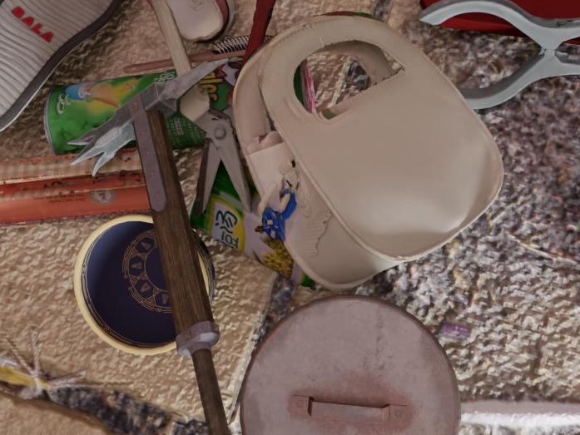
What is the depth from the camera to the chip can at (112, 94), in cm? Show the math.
Edge pixels: (44, 133), (315, 89)
Actual span parallel to the image plane ~ 23.5 cm
Apparent span = sqrt((315 - 44)**2 + (133 - 89)**2) = 275 px
Focal length ~ 760 px
Depth = focal length * actual span / apparent span = 760 * 23.5 / 275 = 64.9 cm
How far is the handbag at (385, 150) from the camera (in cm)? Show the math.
Edge pixels: (274, 36), (441, 247)
Actual span parallel to the image plane ~ 20.9 cm
Apparent span = sqrt((441 - 274)**2 + (247 - 36)**2) = 269 px
Depth = focal length * actual span / apparent span = 760 * 20.9 / 269 = 59.0 cm
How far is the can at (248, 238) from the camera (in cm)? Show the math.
Edge pixels: (219, 164), (314, 288)
Actual span parallel to the image plane ~ 12.9 cm
Apparent span = sqrt((314 - 219)**2 + (288 - 164)**2) = 156 px
Depth = focal length * actual span / apparent span = 760 * 12.9 / 156 = 62.8 cm
